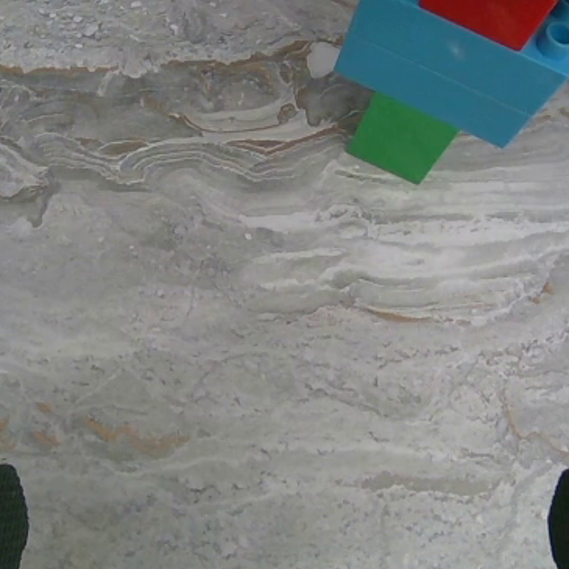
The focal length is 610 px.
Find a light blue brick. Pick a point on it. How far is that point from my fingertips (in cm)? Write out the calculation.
Where the fingertips would meet: at (285, 502), depth ~ 9.3 cm
Light blue brick: at (368, 64), depth ~ 19.3 cm
Forward = object depth - fingertip depth = 19.3 - 9.3 = 10.0 cm
Right of the fingertips ~ 2.8 cm
Down from the fingertips ~ -10.1 cm
Distance = sqrt(forward**2 + right**2 + down**2) = sqrt(10.0**2 + 2.8**2 + (-10.1)**2) = 14.5 cm
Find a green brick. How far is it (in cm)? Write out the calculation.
Pixel: (399, 139)
Edges: (360, 121), (439, 158)
Apparent span = sqrt((439 - 360)**2 + (158 - 121)**2) = 87 px
Actual span ~ 3.2 cm
Depth = focal length * actual span / apparent span = 610 * 3.2 / 87 = 22.4 cm
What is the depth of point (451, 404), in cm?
21.0
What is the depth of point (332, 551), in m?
0.19
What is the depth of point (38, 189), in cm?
21.4
